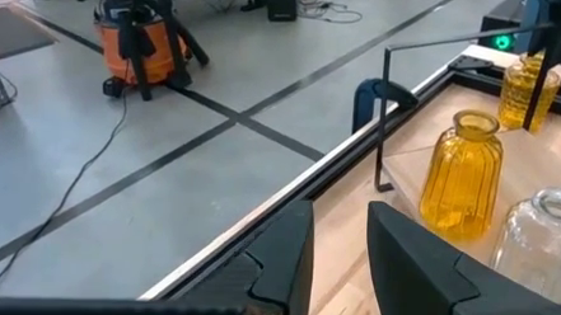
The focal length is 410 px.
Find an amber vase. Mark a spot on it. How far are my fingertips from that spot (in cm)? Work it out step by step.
Where the fingertips would meet: at (346, 220), depth: about 11.0 cm
Amber vase: at (459, 194), depth: about 35.5 cm
Forward = object depth - fingertip depth = 35.5 - 11.0 = 24.5 cm
Right of the fingertips: about 12.1 cm
Down from the fingertips: about 2.1 cm
Straight-line distance = sqrt(forward^2 + right^2 + down^2) = sqrt(24.5^2 + 12.1^2 + 2.1^2) = 27.4 cm
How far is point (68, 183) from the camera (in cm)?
185.3
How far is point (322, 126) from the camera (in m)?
2.177
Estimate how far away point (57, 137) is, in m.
2.156
